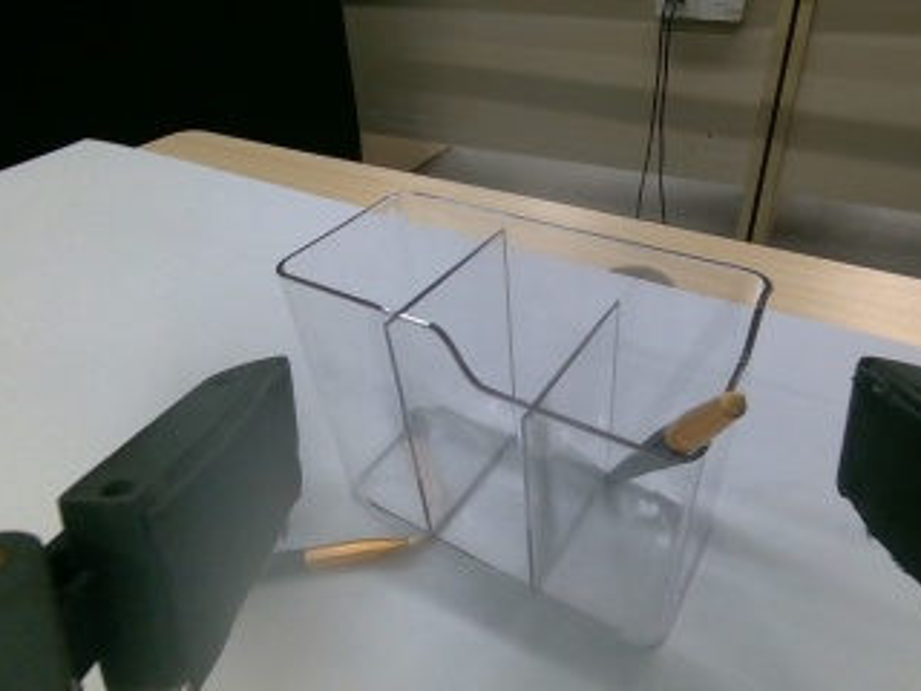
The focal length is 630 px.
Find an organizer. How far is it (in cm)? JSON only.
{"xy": [513, 341], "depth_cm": 22.9}
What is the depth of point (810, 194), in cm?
136.1
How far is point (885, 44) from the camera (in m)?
1.14
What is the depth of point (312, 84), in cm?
128.2
